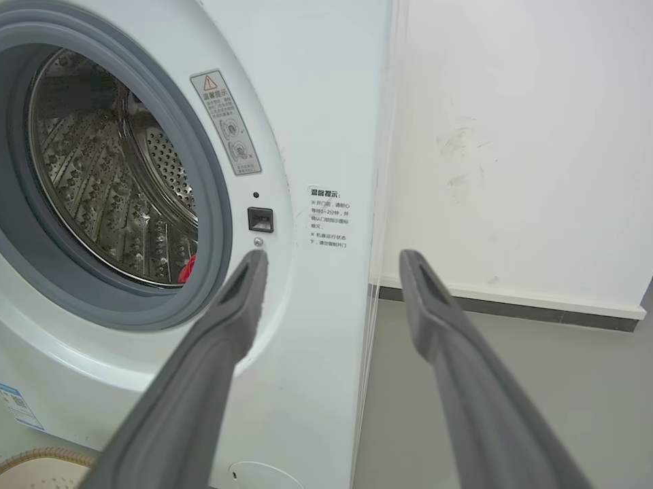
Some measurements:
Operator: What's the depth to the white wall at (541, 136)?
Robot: approx. 72.1 centimeters
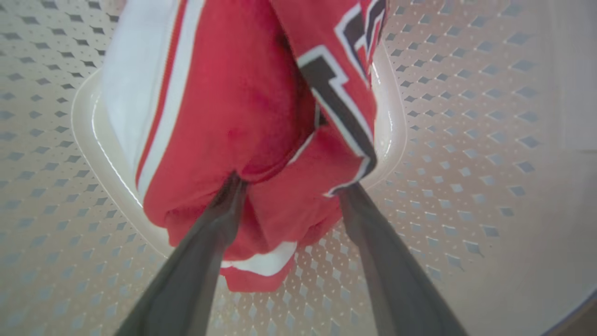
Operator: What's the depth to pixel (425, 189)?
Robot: approx. 18.4 centimeters
